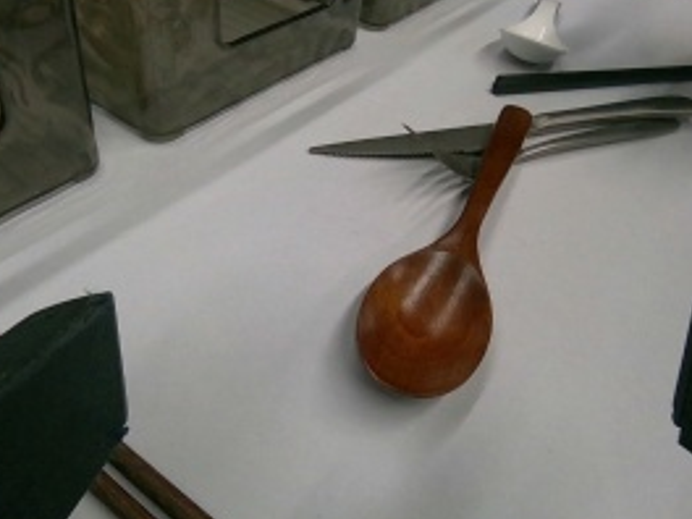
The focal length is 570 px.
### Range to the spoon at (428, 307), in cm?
About 17.4 cm.

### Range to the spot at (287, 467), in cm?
About 15.3 cm.

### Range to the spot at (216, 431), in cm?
About 15.7 cm.

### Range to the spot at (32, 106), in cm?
About 18.4 cm.

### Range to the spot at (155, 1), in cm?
About 20.2 cm.

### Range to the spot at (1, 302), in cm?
About 17.6 cm.

